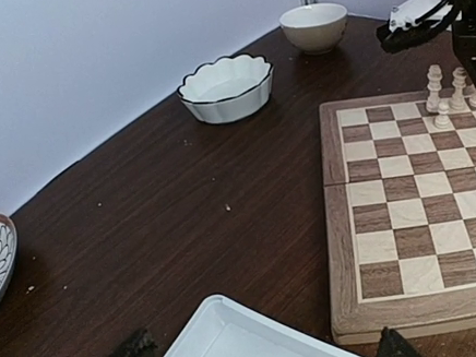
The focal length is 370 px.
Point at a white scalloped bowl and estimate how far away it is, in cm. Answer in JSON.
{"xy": [216, 81], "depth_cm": 57.4}
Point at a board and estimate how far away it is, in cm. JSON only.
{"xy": [464, 225], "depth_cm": 26.5}
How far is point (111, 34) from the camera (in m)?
0.537
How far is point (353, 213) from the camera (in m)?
0.305
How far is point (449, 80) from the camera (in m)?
0.464
